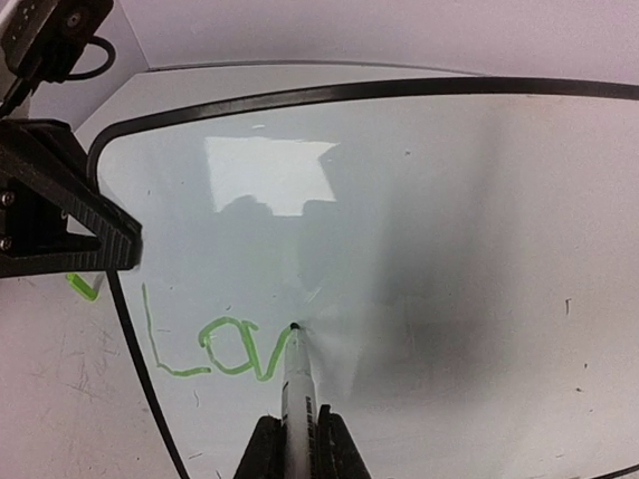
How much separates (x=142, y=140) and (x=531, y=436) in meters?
0.212

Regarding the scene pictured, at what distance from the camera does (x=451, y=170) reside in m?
0.118

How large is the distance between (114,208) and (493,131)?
0.461ft

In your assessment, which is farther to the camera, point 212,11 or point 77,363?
point 212,11

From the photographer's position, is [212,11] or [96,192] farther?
[212,11]

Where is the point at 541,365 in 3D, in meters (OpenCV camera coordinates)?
(0.093, 0.052, 0.137)

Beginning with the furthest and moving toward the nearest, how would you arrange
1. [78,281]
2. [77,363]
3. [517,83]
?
[78,281] > [77,363] > [517,83]

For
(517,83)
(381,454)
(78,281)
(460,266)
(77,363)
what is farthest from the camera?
(78,281)

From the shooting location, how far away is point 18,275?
132mm

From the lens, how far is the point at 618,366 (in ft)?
0.439

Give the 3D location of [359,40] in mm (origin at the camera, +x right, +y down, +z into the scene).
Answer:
(64, -304, 536)

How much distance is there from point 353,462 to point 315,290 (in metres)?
0.074

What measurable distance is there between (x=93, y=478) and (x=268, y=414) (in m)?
0.199

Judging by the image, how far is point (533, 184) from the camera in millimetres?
116

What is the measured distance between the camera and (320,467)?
70 millimetres

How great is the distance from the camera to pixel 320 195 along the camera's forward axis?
127mm

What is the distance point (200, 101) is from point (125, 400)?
0.438 metres

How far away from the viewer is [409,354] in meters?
0.142

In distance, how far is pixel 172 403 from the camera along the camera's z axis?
6.56 inches

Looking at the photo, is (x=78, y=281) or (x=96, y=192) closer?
(x=96, y=192)

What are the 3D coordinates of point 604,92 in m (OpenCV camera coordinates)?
(0.099, -0.050, 0.102)

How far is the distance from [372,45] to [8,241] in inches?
21.57

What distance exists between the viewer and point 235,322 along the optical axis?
147 mm
